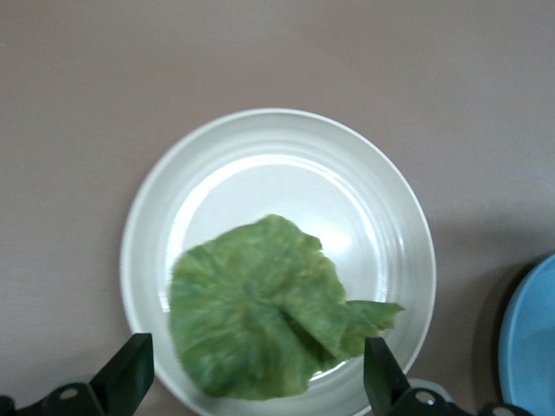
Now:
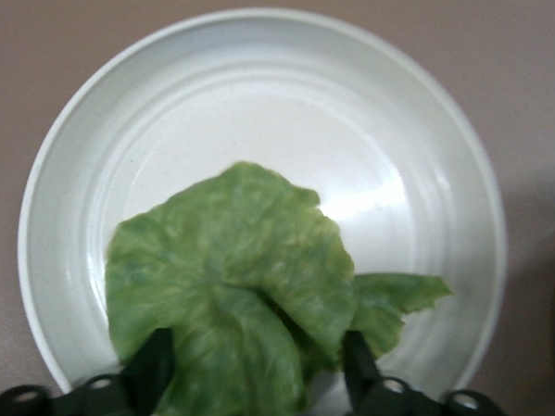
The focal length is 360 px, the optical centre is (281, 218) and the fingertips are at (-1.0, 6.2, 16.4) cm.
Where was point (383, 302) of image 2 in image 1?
[363, 317]
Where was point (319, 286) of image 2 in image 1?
[323, 305]
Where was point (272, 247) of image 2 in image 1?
[290, 277]
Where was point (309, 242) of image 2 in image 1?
[315, 275]
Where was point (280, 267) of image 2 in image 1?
[296, 291]
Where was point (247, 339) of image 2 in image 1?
[268, 341]
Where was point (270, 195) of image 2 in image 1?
[288, 239]
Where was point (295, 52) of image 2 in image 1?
[309, 134]
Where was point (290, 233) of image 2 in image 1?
[302, 268]
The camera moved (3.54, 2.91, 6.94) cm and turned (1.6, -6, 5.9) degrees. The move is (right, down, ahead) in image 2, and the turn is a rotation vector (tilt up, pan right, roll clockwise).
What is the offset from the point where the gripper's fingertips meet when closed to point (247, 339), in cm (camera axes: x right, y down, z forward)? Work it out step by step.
Match in image 1: (268, 341)
Lens distortion: small
Without the rotation = (268, 341) rotated by (-1.6, 6, -5.9) degrees = (319, 352)
Disparity in x = 319 − 247 = 72 px
Pixels from centre = 319 − 281 = 38 px
Depth = (focal length × move right − pixels from centre × move ahead) ÷ disparity = (360 × 3.54 − 38 × 6.94) ÷ 72 = (1274.4 − 263.72) ÷ 72 = 1010.68 ÷ 72 = 14.0 cm
Right of the camera = (x − centre x) × depth ÷ focal length = (247 − 281) × 14.0 ÷ 360 = -1.3 cm
Down from the camera = (y − centre y) × depth ÷ focal length = (339 − 218) × 14.0 ÷ 360 = 4.7 cm
From the fingertips = (right, down, depth) − fingertips = (-1.3, 4.7, 14.0) − (-1.0, 6.2, 16.4) = (-0.3, -1.5, -2.4) cm
Between the fingers? maybe
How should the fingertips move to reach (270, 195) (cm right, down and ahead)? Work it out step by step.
Match in image 1: (288, 239)
Lens distortion: small
Without the rotation = (288, 239) rotated by (-1.6, 6, -5.9) degrees = (329, 247)
Disparity in x = 329 − 270 = 59 px
Pixels from centre = 329 − 281 = 48 px
Depth = (focal length × move right − pixels from centre × move ahead) ÷ disparity = (360 × 3.54 − 48 × 6.94) ÷ 59 = (1274.4 − 333.12) ÷ 59 = 941.28 ÷ 59 = 16.0 cm
Right of the camera = (x − centre x) × depth ÷ focal length = (270 − 281) × 16.0 ÷ 360 = -0.5 cm
Down from the camera = (y − centre y) × depth ÷ focal length = (195 − 218) × 16.0 ÷ 360 = -1.0 cm
From the fingertips = (right, down, depth) − fingertips = (-0.5, -1.0, 16.0) − (-1.0, 6.2, 16.4) = (0.5, -7.2, -0.4) cm
Between the fingers? no
